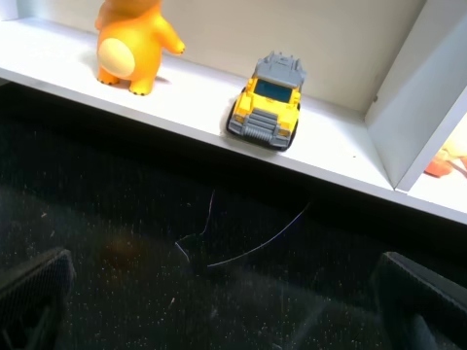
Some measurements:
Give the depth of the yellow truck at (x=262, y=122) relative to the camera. 26.5 centimeters
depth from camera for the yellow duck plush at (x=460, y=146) 32.2 centimeters
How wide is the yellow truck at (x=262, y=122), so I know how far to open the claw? 5.1 centimeters
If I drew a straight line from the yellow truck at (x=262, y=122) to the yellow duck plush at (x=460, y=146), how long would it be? 22.3 centimeters
